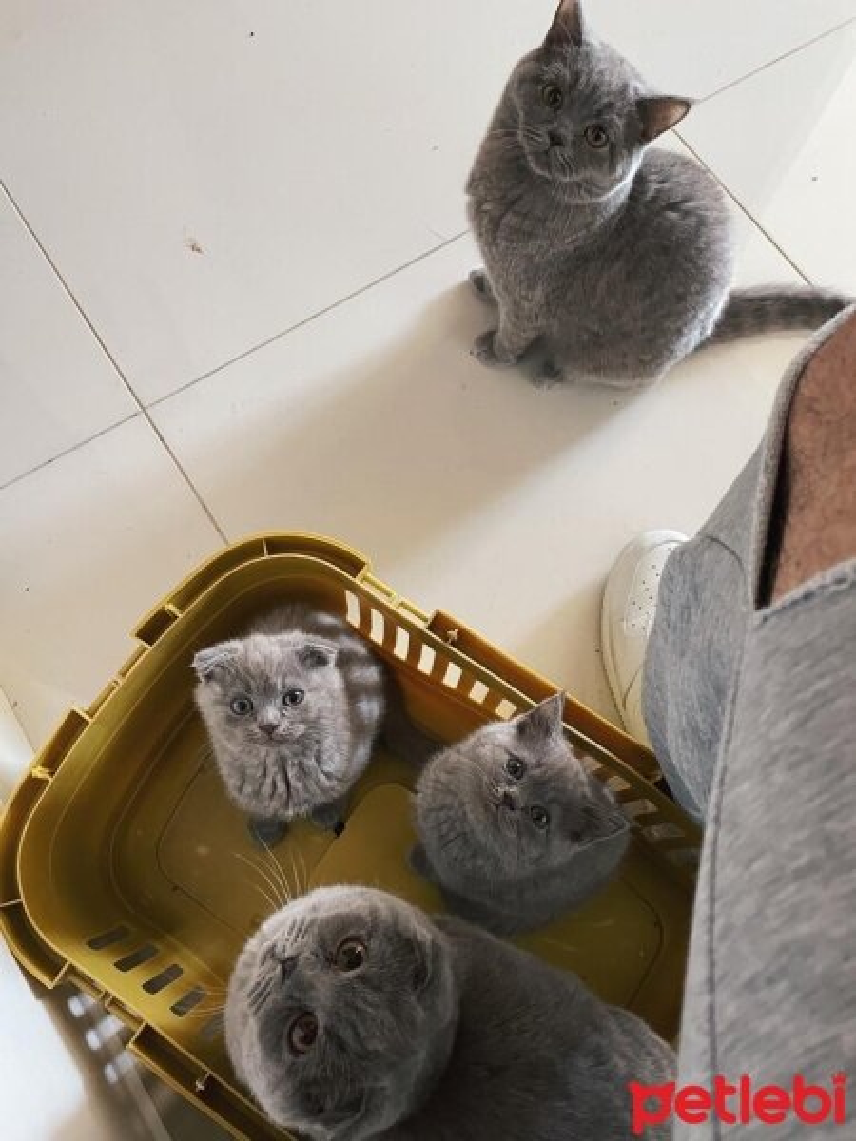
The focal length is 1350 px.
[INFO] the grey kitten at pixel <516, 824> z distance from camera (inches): 36.6
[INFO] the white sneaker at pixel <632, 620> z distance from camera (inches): 43.5
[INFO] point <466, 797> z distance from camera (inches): 37.5
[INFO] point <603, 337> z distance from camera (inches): 42.8
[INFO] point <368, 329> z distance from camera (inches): 47.7
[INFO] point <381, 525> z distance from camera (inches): 45.7
